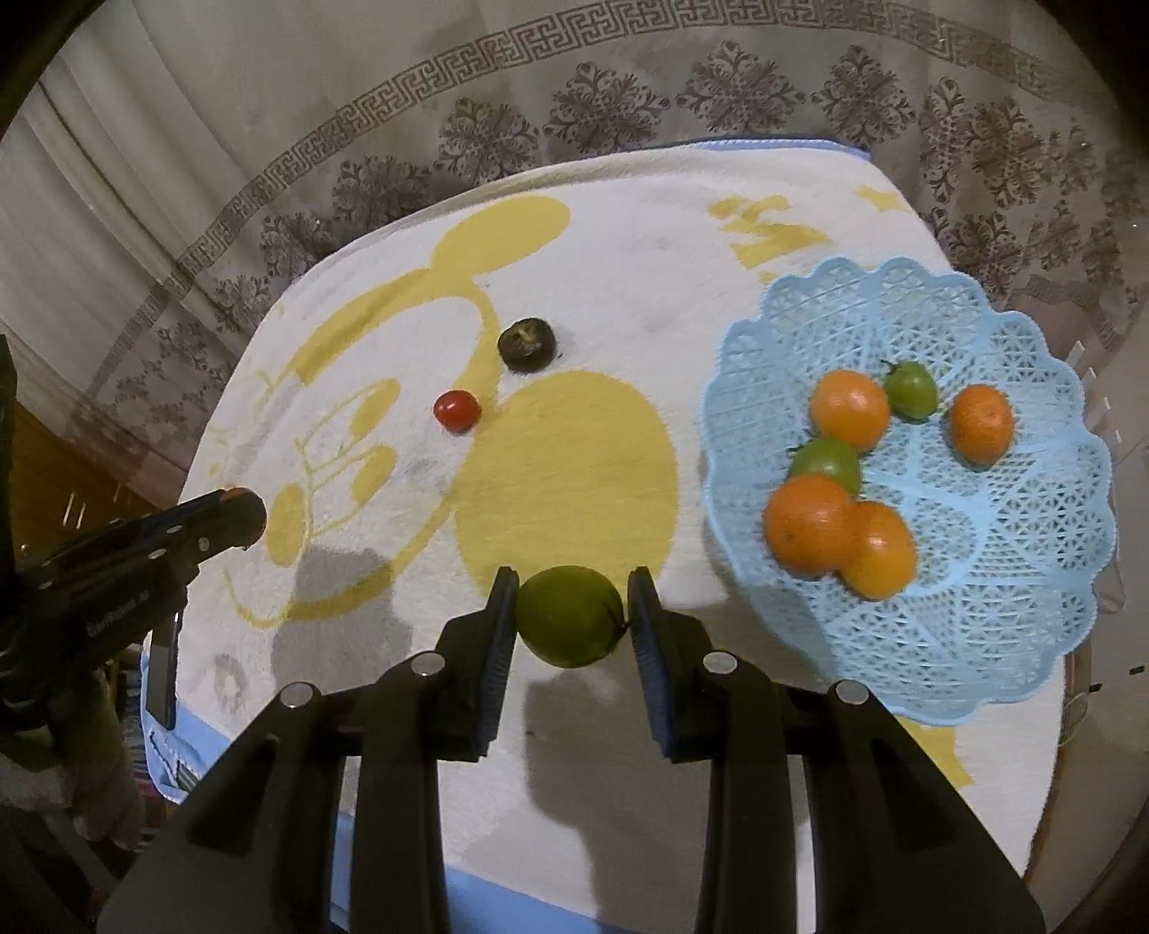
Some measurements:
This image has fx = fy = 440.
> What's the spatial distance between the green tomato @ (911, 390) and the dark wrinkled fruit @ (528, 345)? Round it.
22 centimeters
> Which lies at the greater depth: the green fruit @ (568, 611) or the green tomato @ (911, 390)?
the green tomato
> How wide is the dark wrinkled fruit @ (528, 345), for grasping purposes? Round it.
4 centimeters
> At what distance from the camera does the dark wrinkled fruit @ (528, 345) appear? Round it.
27 centimeters
